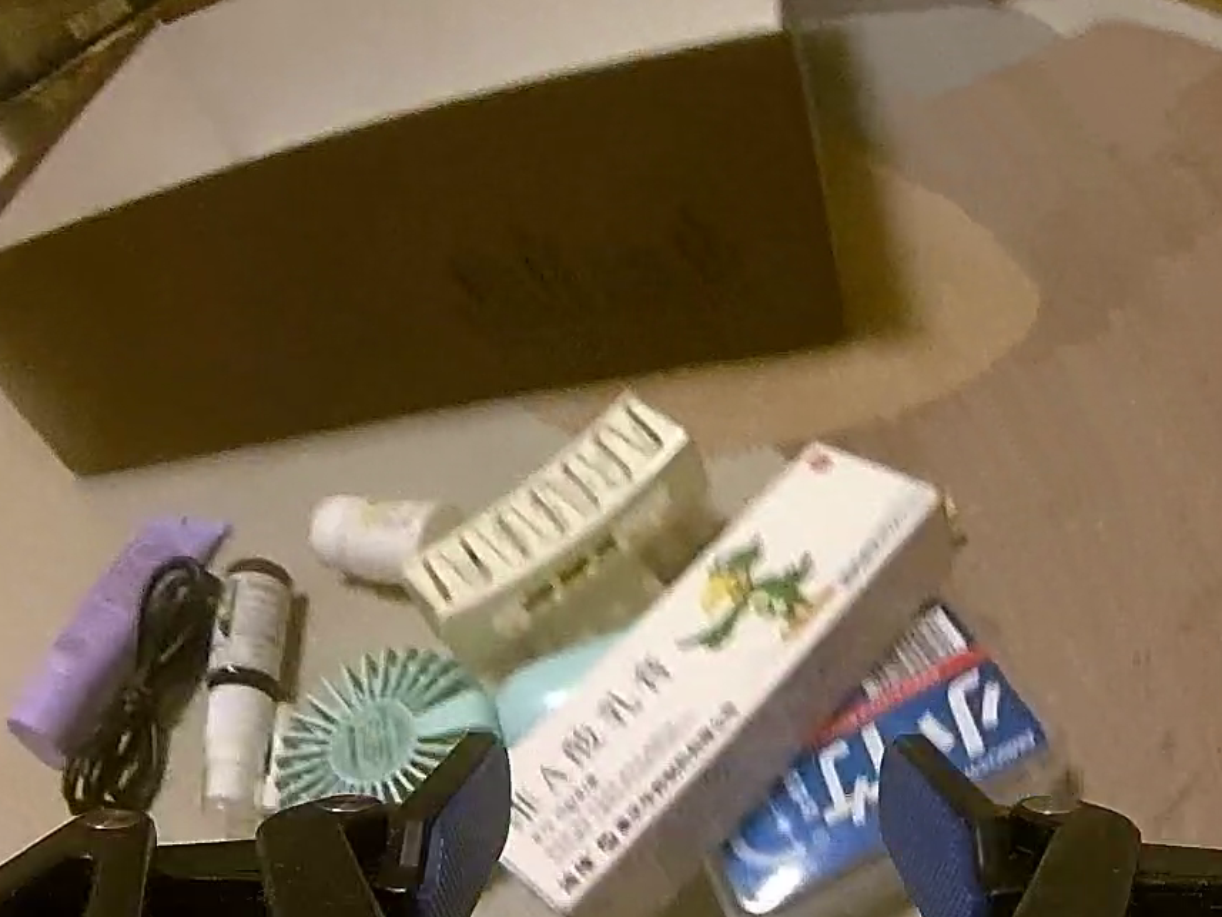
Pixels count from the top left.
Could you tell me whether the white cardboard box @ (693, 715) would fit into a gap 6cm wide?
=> Yes
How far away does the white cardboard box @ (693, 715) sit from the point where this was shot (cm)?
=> 22cm
